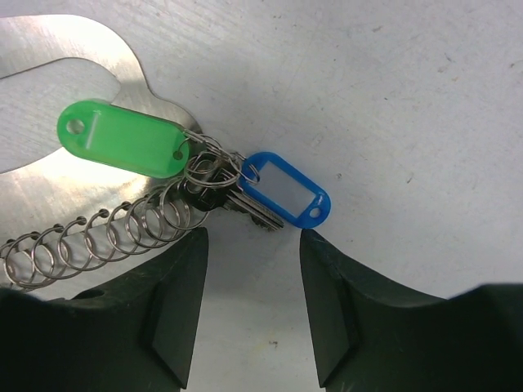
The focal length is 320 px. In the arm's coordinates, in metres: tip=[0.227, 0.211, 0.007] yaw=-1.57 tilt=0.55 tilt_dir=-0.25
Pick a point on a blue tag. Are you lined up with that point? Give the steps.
Blue tag: pixel (307, 218)
Spot straight below the gripper: (252, 231)
Error right in the picture ≈ 0.026 m
Error up in the picture ≈ 0.006 m
Picture right, in the arm's axes = (cos(yaw), sin(yaw)) = (cos(-1.57), sin(-1.57)) = (0.001, -1.000)
Picture up, in the arm's axes = (-sin(yaw), cos(yaw)) = (1.000, 0.001)
Move = error right * picture right + error up * picture up = 0.026 * (0.001, -1.000) + 0.006 * (1.000, 0.001) = (0.006, -0.026) m
Target = tip + move = (0.227, 0.211) + (0.006, -0.026) = (0.233, 0.185) m
Distance to move = sqrt(0.006^2 + (-0.026)^2) = 0.027 m
Lined up (within 0.02 m)? 0.027 >= 0.02, so no
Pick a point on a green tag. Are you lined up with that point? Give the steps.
Green tag: pixel (102, 132)
Spot straight below the gripper: (252, 231)
Error right in the picture ≈ -0.058 m
Error up in the picture ≈ 0.049 m
Picture right, in the arm's axes = (cos(yaw), sin(yaw)) = (cos(-1.57), sin(-1.57)) = (0.001, -1.000)
Picture up, in the arm's axes = (-sin(yaw), cos(yaw)) = (1.000, 0.001)
Move = error right * picture right + error up * picture up = -0.058 * (0.001, -1.000) + 0.049 * (1.000, 0.001) = (0.049, 0.058) m
Target = tip + move = (0.227, 0.211) + (0.049, 0.058) = (0.276, 0.269) m
Distance to move = sqrt(0.049^2 + 0.058^2) = 0.076 m
Lined up (within 0.02 m)? 0.076 >= 0.02, so no
